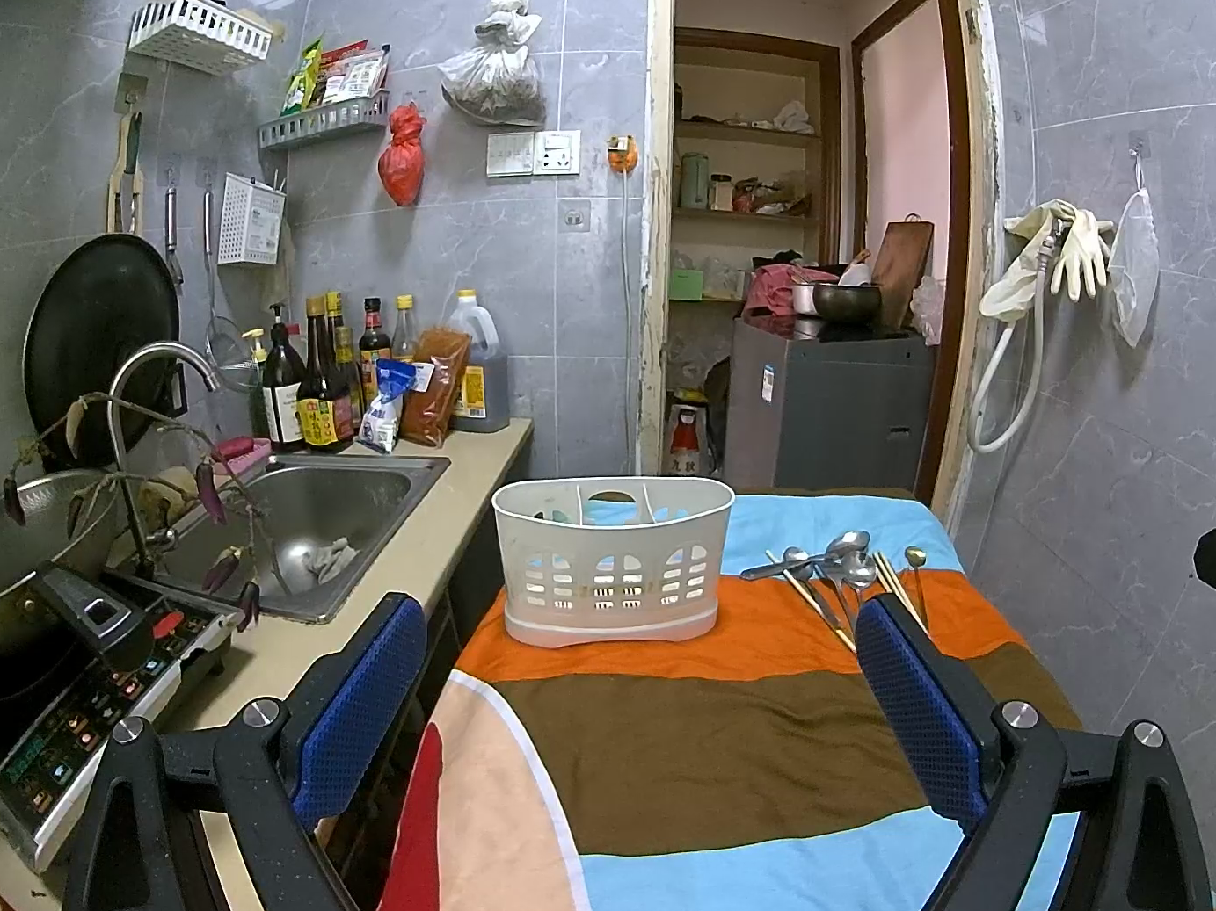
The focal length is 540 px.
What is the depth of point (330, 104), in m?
0.705
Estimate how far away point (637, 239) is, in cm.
93.2
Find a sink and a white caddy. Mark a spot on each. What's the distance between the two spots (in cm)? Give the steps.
Sink: pixel (330, 510), depth ≈ 79.1 cm
White caddy: pixel (613, 558), depth ≈ 39.6 cm
Difference across the image ≈ 49.2 cm
Depth difference = 79.1 - 39.6 = 39.5 cm
Total distance = √(difference across the image² + depth difference²) = √(49.2² + 39.5²) = 63.1 cm
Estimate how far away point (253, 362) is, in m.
0.799
